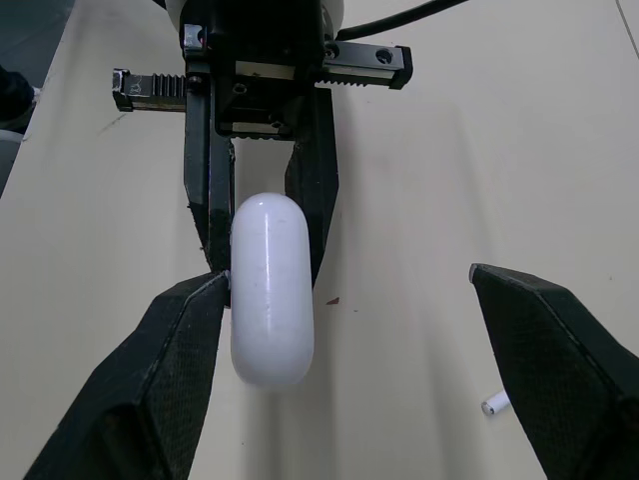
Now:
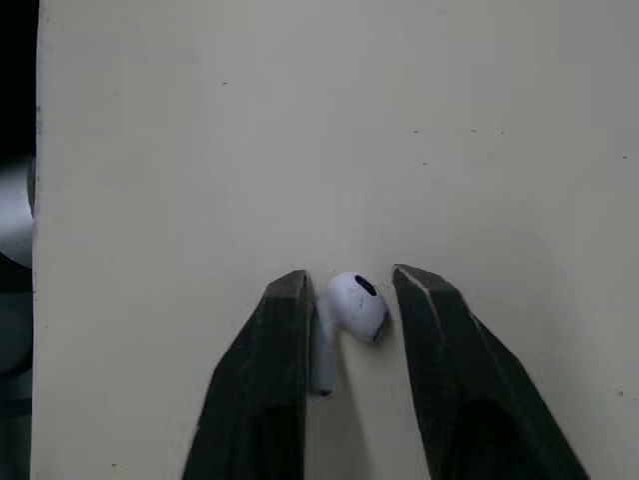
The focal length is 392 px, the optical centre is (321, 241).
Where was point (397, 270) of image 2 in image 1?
on the gripper
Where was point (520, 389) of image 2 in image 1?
on the gripper
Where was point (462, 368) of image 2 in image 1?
on the gripper
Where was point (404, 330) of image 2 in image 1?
on the gripper
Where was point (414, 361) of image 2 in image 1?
on the gripper
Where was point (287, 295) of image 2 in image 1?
on the gripper
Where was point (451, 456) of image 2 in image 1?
on the gripper
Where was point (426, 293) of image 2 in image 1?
on the gripper
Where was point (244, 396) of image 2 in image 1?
on the gripper
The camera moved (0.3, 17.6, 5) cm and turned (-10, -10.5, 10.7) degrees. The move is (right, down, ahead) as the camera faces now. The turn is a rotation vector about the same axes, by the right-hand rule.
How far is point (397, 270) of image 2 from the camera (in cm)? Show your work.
Match in image 1: it moves with the camera, so can't triangulate
Estimated depth ≈ 9.4 cm
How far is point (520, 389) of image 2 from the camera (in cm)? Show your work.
Match in image 1: it moves with the camera, so can't triangulate
Estimated depth ≈ 6.1 cm
